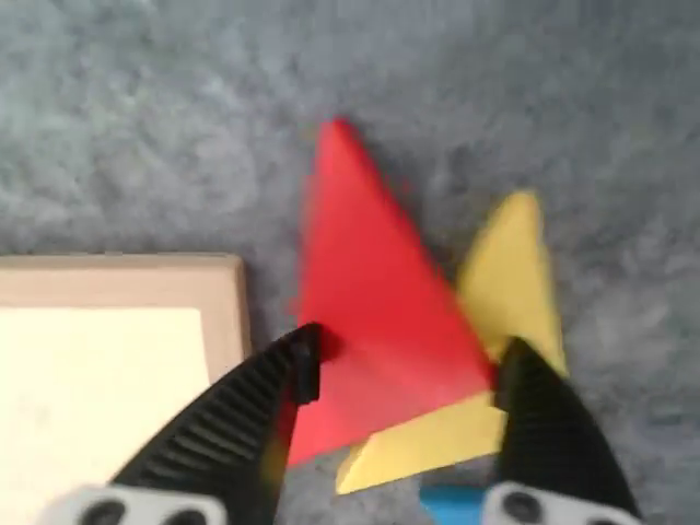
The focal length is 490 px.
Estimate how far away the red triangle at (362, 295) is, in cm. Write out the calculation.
True span: about 3.8 cm
Edge pixels: (299, 291), (455, 301)
Apparent span = sqrt((455 - 299)^2 + (301 - 291)^2) = 156 px
Distance from the camera = focal length * true span / apparent span = 490 * 3.8 / 156 = 11.9 cm
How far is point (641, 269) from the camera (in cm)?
11.9
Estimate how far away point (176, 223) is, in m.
0.117
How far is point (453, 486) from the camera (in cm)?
14.7
